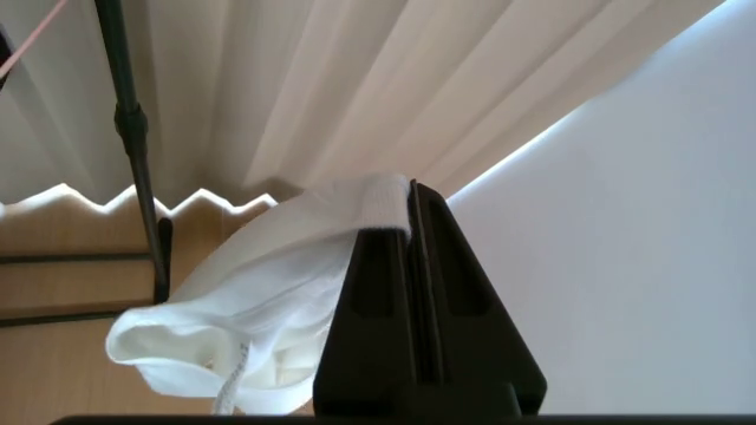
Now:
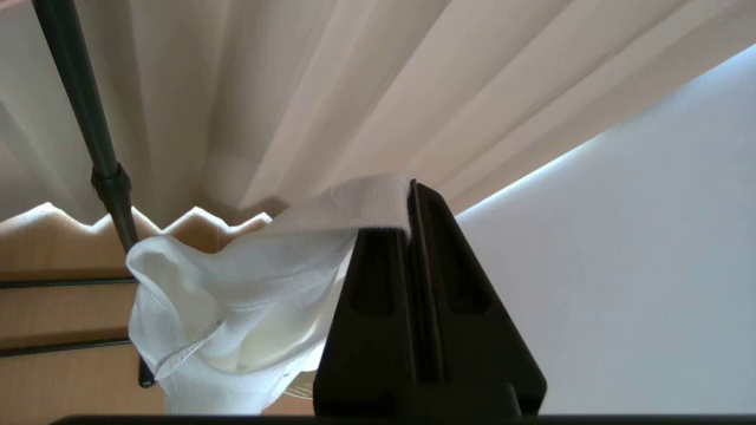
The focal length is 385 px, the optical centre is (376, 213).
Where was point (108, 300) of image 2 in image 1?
[120, 276]
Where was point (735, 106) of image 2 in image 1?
[700, 66]
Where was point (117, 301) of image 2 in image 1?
[129, 277]
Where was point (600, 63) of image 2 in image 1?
[572, 28]
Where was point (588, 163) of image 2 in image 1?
[572, 133]
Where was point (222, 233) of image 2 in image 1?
[227, 214]
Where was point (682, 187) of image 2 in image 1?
[657, 146]
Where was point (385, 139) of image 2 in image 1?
[378, 112]
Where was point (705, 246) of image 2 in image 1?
[680, 200]
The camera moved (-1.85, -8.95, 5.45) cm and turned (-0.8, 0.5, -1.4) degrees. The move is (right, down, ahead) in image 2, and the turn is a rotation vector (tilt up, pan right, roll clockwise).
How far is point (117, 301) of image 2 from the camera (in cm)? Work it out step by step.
Match in image 1: (129, 277)
Lens distortion: small
Without the rotation = (129, 277) rotated by (0.8, -0.5, 1.4) degrees = (123, 266)
Shift in y = 266 - 301 = -35 px
Pixels from centre = 266 - 213 = 53 px
Depth = (focal length × move down - pixels from centre × move ahead) / shift = (385 × (-8.95) - 53 × 5.45) / (-35) = (-3445.75 - 288.85) / (-35) = -3734.6 / (-35) = 106.7 cm
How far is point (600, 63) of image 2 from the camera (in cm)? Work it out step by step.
Match in image 1: (572, 28)
Lens distortion: small
Without the rotation = (572, 28) rotated by (0.8, -0.5, 1.4) degrees = (574, 27)
Shift in y = 27 - 63 = -36 px
Pixels from centre = 27 - 213 = -186 px
Depth = (focal length × move down - pixels from centre × move ahead) / shift = (385 × (-8.95) - (-186) × 5.45) / (-36) = (-3445.75 - (-1013.7)) / (-36) = -2432.05 / (-36) = 67.6 cm
